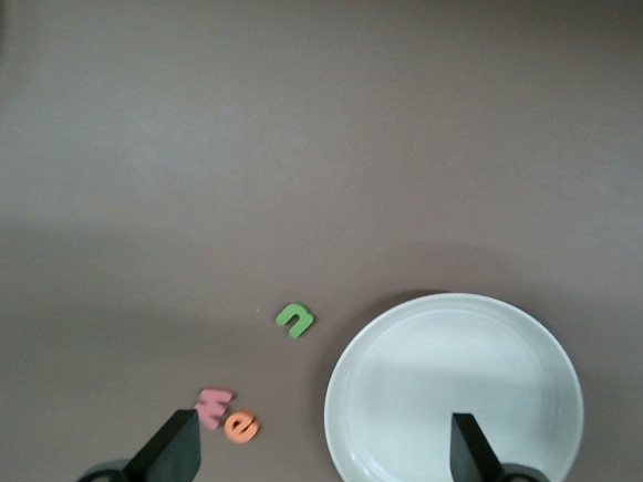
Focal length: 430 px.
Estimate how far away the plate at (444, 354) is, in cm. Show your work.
True span: about 19.8 cm
Edge pixels: (328, 448), (570, 363)
Span in pixels = sqrt((570 - 328)^2 + (448 - 363)^2) = 256 px
Depth = focal length * true span / span in pixels = 430 * 19.8 / 256 = 33.3 cm
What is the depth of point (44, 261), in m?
0.354
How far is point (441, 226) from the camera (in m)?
0.338
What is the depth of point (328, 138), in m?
0.333
